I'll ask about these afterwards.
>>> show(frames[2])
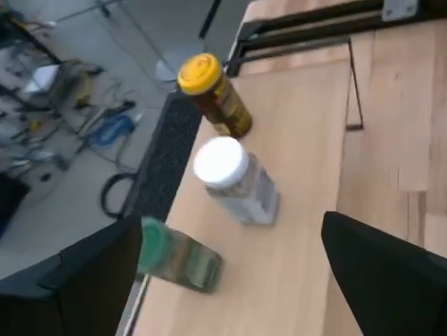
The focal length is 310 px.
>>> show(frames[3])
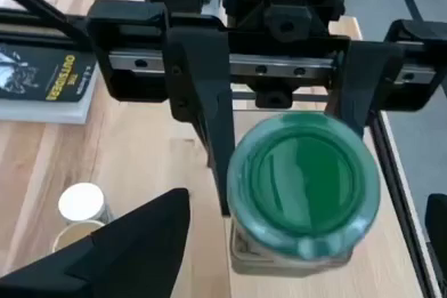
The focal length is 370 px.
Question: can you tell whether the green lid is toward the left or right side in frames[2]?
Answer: Left

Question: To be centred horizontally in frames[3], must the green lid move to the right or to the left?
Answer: Left

